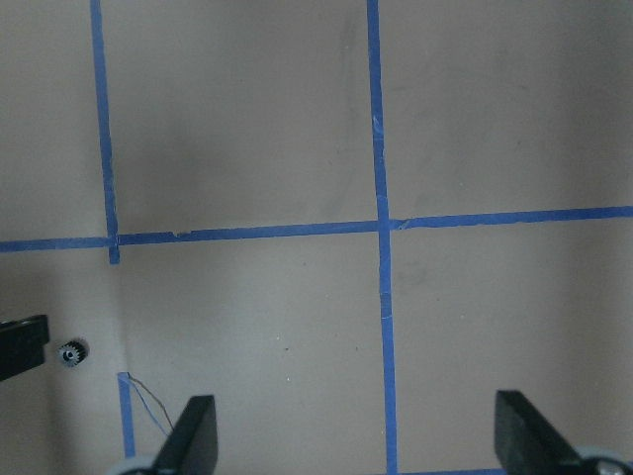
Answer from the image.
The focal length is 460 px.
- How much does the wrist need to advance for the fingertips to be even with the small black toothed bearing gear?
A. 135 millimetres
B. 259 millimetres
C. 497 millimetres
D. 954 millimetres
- B. 259 millimetres
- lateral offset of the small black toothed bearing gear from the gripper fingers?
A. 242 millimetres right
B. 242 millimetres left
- B. 242 millimetres left
